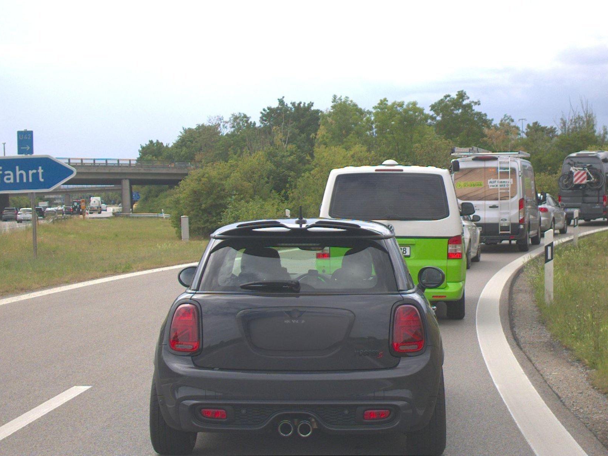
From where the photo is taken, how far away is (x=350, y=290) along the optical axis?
7286 mm

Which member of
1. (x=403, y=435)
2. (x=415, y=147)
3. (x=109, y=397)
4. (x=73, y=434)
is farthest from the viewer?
(x=415, y=147)

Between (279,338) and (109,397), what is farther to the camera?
(109,397)

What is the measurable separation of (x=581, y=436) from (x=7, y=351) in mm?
6736

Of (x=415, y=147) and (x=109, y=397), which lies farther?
(x=415, y=147)

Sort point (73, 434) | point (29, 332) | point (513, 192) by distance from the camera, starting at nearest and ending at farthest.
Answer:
point (73, 434) < point (29, 332) < point (513, 192)

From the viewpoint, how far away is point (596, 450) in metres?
8.02

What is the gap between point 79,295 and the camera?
65.9 ft

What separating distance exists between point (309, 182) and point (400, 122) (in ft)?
42.2

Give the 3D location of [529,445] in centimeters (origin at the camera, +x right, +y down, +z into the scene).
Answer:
(143, 137, 823)

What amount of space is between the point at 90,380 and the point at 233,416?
14.2 feet

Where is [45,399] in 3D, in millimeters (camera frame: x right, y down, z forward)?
(-2008, 1318, 10131)

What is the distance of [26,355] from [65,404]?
3.10 meters

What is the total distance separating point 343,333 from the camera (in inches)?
287

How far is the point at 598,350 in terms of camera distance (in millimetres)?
12912

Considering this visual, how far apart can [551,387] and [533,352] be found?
2.66 meters

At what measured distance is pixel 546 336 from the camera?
15.2m

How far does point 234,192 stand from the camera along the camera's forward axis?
6682 cm

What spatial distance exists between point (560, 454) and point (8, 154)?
93.5 ft

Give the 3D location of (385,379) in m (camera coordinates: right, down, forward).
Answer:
(0.45, 0.83, 7.21)

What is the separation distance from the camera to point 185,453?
24.9 feet

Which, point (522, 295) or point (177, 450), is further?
point (522, 295)

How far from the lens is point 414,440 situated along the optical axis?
23.9 feet
